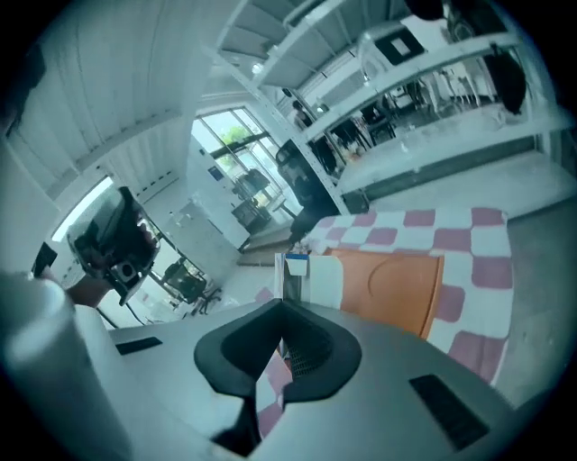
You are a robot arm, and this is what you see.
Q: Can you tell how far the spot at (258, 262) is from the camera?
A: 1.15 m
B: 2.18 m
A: B
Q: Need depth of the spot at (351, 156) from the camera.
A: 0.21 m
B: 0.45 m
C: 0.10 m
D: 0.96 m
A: D
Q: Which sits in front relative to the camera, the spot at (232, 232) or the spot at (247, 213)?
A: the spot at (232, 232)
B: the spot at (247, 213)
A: A
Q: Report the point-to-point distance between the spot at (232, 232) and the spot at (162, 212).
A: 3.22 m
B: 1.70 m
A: B
